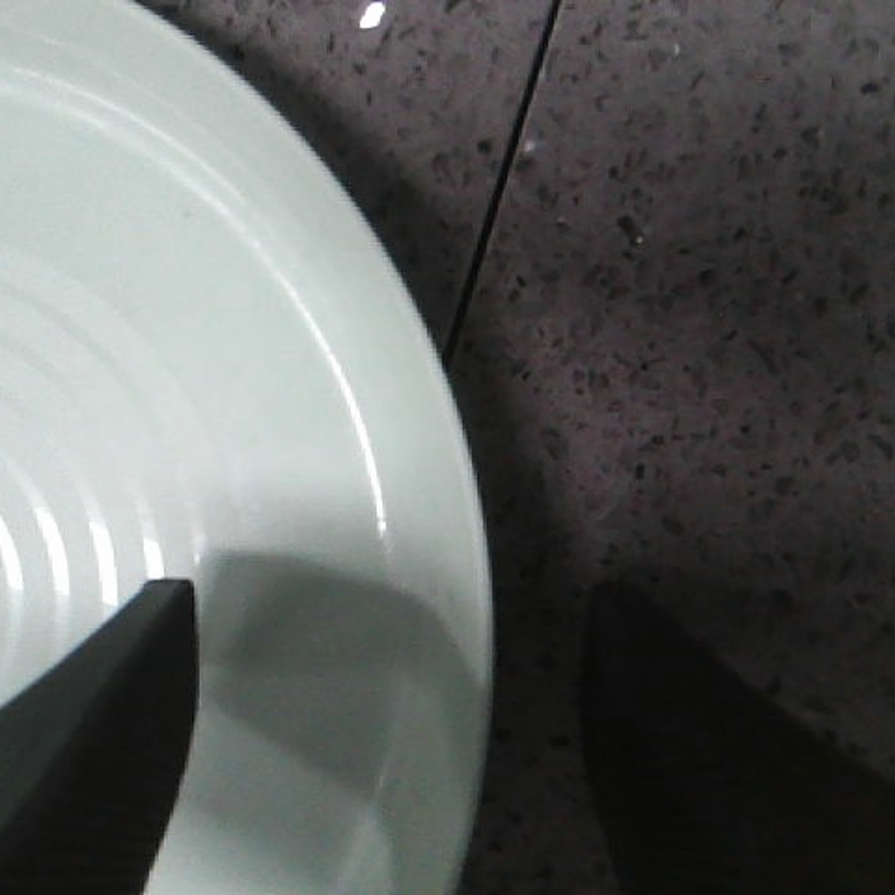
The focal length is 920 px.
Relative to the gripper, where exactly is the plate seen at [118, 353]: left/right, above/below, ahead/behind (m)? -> 0.042 m to the left / 0.030 m up / 0.034 m forward
